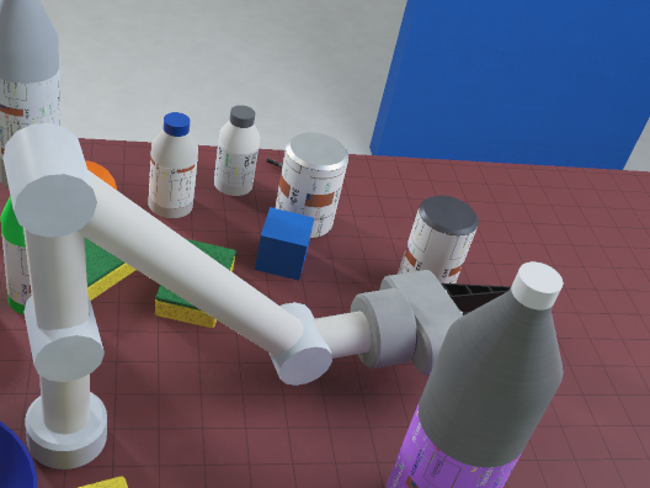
For the point at 153,446 and the bottle at pixel 236,153, which is farther from the camera?
Answer: bottle at pixel 236,153
Which of the point at 81,430 and the point at 525,173 is at the front, depth-wise?
Answer: point at 81,430
Given the point at 324,219 and the point at 523,3, return the one farther from the camera.
Answer: point at 523,3
Could you work out the distance between the bottle at pixel 236,153 and the point at 542,455 (cm)? Leave out the unit.
Answer: 49.1
